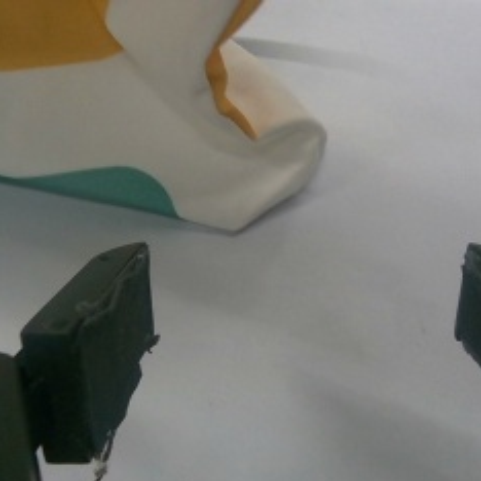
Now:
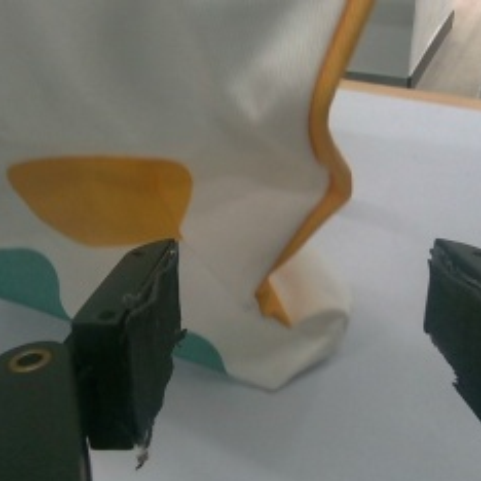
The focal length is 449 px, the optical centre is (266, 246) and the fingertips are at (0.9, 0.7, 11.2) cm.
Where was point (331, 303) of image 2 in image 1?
[303, 115]
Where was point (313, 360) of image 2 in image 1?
[283, 195]
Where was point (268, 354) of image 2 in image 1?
[226, 188]
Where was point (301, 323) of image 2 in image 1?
[266, 136]
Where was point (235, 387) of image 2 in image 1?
[188, 231]
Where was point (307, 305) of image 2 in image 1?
[273, 115]
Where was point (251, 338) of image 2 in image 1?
[205, 169]
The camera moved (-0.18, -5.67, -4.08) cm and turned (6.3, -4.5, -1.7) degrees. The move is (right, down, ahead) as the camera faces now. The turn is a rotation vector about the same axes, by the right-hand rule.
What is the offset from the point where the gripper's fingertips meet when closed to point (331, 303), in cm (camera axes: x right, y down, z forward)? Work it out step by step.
In image 1: (303, 115)
Lens distortion: small
Without the rotation = (303, 115) rotated by (-6.3, 4.5, 1.7) degrees = (341, 168)
Shift in y = 168 - 303 = -135 px
Pixels from centre = 168 - 246 = -78 px
Depth = (focal length × move down - pixels from centre × move ahead) / shift = (449 × (-5.67) - (-78) × (-4.08)) / (-135) = (-2545.83 - 318.24) / (-135) = -2864.07 / (-135) = 21.2 cm
Right of the camera = (x - centre x) × depth / focal length = (331 - 266) × 21.2 / 449 = 3.1 cm
Down from the camera = (y - centre y) × depth / focal length = (303 - 246) × 21.2 / 449 = 2.7 cm
Offset = (right, down, depth) - fingertips = (3.1, 2.7, 21.2) - (0.9, 0.7, 11.2) = (2.2, 2.0, 10.0) cm
Between the fingers? no
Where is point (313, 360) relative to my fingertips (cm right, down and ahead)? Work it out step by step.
In image 1: (283, 195)
Lens distortion: small
Without the rotation = (283, 195) rotated by (-6.3, 4.5, 1.7) degrees = (319, 245)
Shift in y = 245 - 360 = -115 px
Pixels from centre = 245 - 246 = -1 px
Depth = (focal length × move down - pixels from centre × move ahead) / shift = (449 × (-5.67) - (-1) × (-4.08)) / (-115) = (-2545.83 - 4.08) / (-115) = -2549.91 / (-115) = 22.2 cm
Right of the camera = (x - centre x) × depth / focal length = (313 - 266) × 22.2 / 449 = 2.3 cm
Down from the camera = (y - centre y) × depth / focal length = (360 - 246) × 22.2 / 449 = 5.6 cm
Offset = (right, down, depth) - fingertips = (2.3, 5.6, 22.2) - (0.9, 0.7, 11.2) = (1.4, 4.9, 11.0) cm
Between the fingers? no
